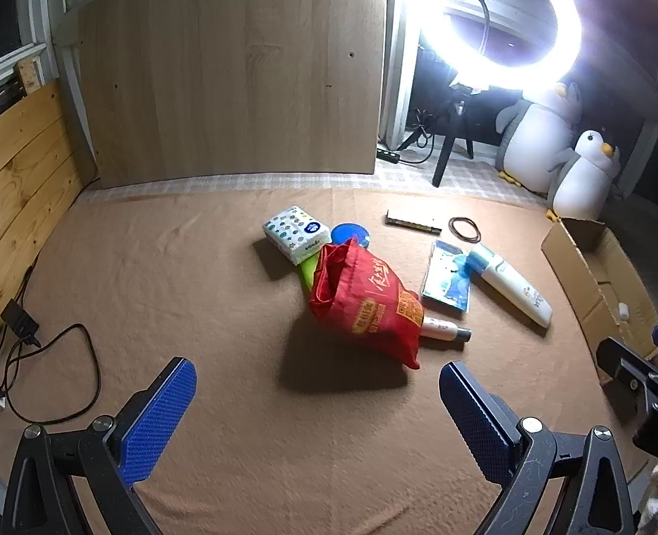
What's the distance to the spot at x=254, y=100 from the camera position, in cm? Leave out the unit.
41.4
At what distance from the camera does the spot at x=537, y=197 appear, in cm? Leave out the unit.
51.6
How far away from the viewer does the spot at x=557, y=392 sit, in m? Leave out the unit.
0.249
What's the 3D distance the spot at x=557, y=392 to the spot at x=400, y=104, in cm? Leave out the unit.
53.9
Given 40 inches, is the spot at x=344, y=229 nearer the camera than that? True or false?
true
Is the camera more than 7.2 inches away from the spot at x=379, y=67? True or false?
true
